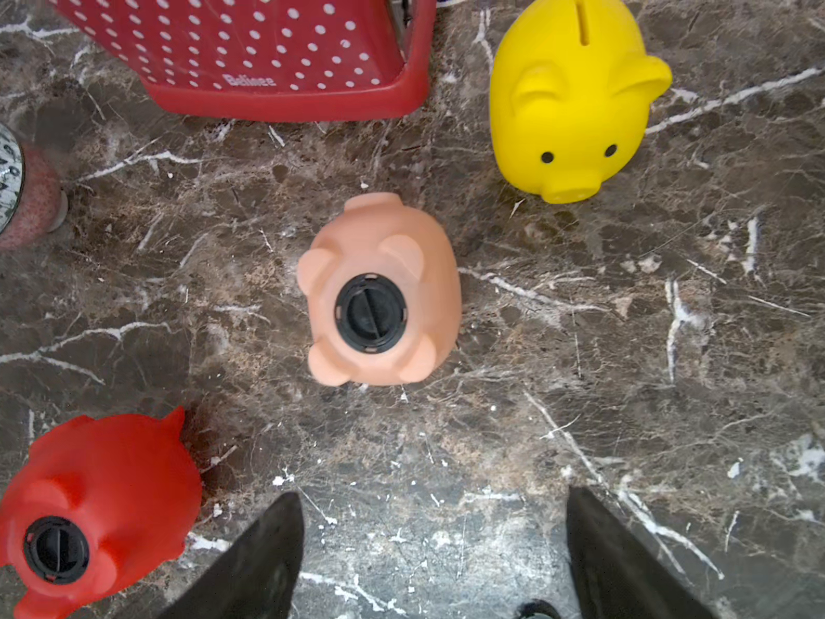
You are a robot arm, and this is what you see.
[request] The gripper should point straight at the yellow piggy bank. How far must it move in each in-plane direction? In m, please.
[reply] right 0.077, up 0.107
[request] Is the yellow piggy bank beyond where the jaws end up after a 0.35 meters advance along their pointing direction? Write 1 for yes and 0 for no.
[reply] 0
